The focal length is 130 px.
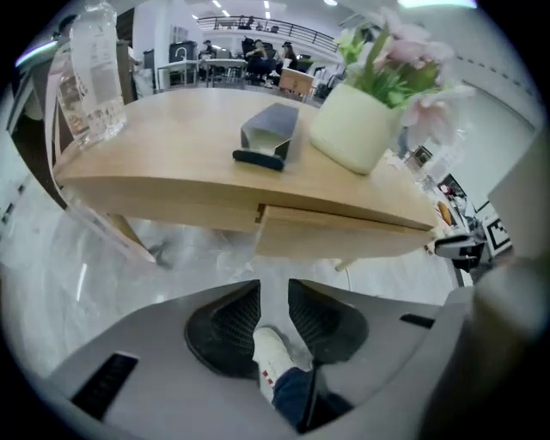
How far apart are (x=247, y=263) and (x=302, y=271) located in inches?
9.40

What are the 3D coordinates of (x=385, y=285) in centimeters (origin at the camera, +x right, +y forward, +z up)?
(64.0, 54.8, -38.3)

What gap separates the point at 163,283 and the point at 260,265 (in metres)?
0.401

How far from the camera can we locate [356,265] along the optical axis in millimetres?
587

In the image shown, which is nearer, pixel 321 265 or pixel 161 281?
pixel 161 281

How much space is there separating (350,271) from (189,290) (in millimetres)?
721

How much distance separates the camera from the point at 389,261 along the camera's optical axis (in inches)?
25.30

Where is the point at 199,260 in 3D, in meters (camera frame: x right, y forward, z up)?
(-0.304, 0.485, -0.177)

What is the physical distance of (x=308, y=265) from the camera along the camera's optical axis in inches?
21.98

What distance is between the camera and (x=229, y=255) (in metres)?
0.528

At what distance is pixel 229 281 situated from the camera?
0.468m

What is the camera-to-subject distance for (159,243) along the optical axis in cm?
47.0

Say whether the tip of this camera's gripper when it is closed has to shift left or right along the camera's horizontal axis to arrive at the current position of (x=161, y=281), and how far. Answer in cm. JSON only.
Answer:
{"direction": "left", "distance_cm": 43.7}

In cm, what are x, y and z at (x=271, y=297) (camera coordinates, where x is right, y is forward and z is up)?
(-0.3, 46.5, -31.5)

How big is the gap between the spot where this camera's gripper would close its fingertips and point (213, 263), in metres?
0.479

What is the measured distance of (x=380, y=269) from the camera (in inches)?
23.64

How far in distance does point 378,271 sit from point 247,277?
0.719 metres

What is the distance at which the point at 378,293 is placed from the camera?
0.519 metres

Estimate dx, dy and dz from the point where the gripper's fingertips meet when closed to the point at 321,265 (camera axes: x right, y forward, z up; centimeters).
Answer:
(22.3, 45.8, -16.7)

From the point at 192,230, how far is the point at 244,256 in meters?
0.278

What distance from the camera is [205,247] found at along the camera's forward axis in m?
0.526

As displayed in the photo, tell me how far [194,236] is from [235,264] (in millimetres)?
234
